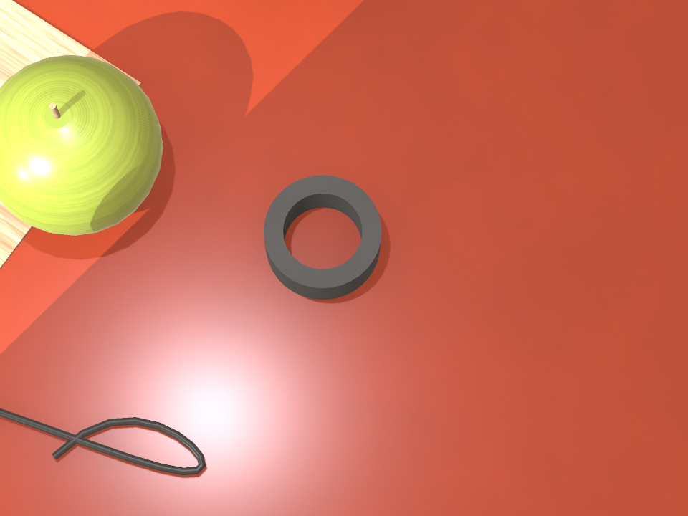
I'm checking: the spot at (102,71) further than 1000 millimetres from the camera? (Y/N)
N

how far between the spot at (94,153) and the spot at (102,71)
Answer in millimetres.
The distance is about 36 millimetres.

how far is it the spot at (234,400) to the spot at (288,276)
Answer in millimetres.
Straight line: 55 millimetres.

What's the range from the camera to the spot at (105,156)? Answer in millimetres.
Maybe 570 millimetres.

Tell me the distance from the viewpoint to the spot at (94,153). Answer in millimetres.
Roughly 568 millimetres from the viewpoint.

How far off is the spot at (648,254) from whoever took this picture? Answer in millimetres.
Depth: 624 millimetres.

Along the viewing direction, how far away is the spot at (234,400)? Answer in millimetres.
607 millimetres.

